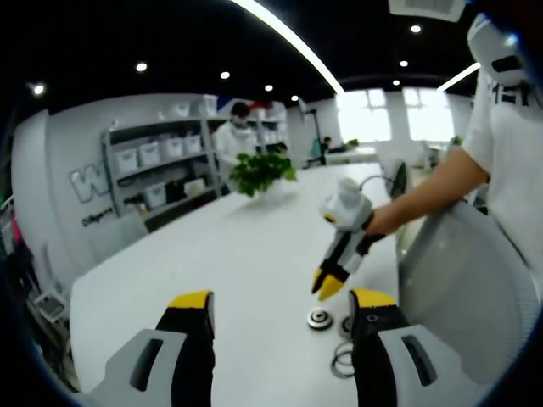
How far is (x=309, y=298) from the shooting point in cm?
32.3

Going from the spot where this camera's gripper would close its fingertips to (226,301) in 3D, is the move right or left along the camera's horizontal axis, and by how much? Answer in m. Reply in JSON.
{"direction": "left", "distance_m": 0.114}

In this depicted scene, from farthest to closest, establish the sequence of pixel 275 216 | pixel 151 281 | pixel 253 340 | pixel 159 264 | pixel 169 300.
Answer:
pixel 275 216, pixel 159 264, pixel 151 281, pixel 169 300, pixel 253 340

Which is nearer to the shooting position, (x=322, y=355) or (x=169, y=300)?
(x=322, y=355)

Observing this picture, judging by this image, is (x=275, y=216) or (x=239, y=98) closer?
(x=275, y=216)

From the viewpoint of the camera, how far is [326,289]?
26.4 cm

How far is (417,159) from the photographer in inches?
141.91

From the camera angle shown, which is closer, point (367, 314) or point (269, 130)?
point (367, 314)

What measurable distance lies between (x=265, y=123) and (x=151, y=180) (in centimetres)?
272.7

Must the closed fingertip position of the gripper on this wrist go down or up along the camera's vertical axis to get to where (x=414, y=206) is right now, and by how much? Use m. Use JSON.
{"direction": "up", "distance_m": 0.062}

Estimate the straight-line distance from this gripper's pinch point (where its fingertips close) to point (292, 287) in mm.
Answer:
277

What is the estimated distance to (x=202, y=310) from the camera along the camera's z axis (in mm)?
80

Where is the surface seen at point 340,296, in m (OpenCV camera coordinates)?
(0.125, 0.172, 0.309)

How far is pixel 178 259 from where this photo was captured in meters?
0.566

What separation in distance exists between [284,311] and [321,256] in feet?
0.626

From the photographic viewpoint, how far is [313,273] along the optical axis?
39.5 cm

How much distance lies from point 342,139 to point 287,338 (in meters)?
5.123

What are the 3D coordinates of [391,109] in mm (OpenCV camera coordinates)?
(3035, -2616, 3558)

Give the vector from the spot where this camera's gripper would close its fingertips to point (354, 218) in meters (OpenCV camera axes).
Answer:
(0.113, -0.044, 0.141)

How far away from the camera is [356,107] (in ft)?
13.256

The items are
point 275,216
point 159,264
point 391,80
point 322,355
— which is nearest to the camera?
point 322,355

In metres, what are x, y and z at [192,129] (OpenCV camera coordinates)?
(-1.348, -1.262, 2.462)

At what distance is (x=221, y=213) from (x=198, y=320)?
96.7cm

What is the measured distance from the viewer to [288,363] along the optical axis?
0.198 m

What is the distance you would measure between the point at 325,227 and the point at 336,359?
446 mm

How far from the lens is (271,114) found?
12.653ft

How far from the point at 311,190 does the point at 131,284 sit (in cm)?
102.8
